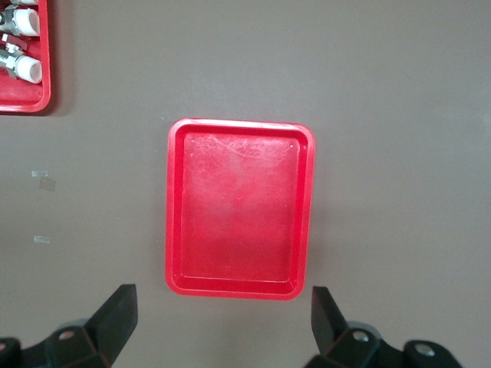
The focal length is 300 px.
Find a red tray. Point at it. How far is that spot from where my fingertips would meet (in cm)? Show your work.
Where the fingertips would meet: pixel (227, 293), depth ≈ 16.4 cm
Red tray: pixel (239, 175), depth ≈ 56.8 cm
Ahead = object depth − fingertip depth = 56.8 − 16.4 = 40.4 cm
Right of the fingertips ≈ -0.4 cm
Down from the fingertips ≈ -7.7 cm
Straight-line distance = √(ahead² + right² + down²) = √(40.4² + (-0.4)² + (-7.7)²) = 41.1 cm
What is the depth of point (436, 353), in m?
0.093
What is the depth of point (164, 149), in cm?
56.6
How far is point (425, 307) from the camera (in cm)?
59.4
